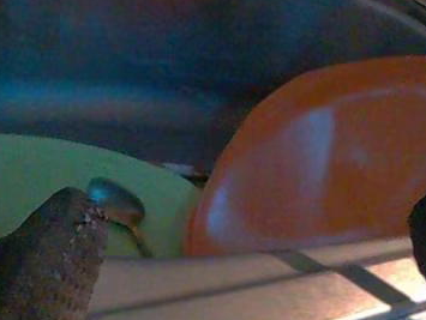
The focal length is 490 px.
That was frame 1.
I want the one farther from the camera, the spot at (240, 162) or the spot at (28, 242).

The spot at (240, 162).

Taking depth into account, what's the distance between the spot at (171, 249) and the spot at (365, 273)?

24.2 cm.

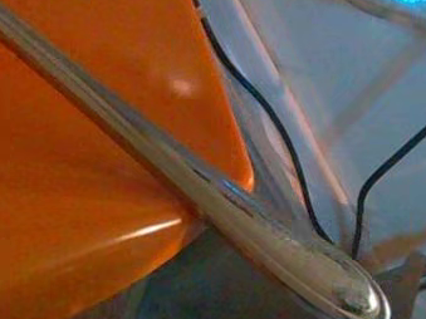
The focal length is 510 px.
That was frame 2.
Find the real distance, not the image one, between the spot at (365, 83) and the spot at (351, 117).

3.4 cm.

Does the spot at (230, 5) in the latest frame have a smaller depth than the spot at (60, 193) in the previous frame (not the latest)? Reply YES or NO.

NO.

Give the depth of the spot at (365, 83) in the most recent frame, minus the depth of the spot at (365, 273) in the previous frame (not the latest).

25.5 cm.

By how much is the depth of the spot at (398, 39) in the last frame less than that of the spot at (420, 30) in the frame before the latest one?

10.2 cm.

